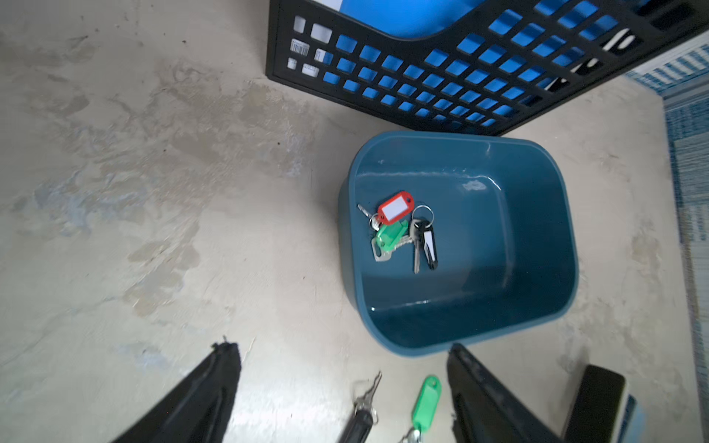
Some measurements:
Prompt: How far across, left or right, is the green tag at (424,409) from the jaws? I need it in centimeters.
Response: 8.0 right

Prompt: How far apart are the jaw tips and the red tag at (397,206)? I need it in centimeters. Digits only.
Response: 18.1

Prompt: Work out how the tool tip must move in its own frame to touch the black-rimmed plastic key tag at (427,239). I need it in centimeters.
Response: 8.9 right, 5.3 down, 16.3 forward

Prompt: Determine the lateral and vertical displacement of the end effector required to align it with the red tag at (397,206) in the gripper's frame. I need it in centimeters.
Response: 5.6 right, 2.1 down

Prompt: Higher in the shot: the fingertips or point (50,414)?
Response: the fingertips

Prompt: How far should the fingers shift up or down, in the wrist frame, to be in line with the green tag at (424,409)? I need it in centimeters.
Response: 18.3 down

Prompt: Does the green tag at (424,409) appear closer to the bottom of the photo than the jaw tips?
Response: yes

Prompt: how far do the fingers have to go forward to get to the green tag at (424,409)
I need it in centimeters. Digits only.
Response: 7.4

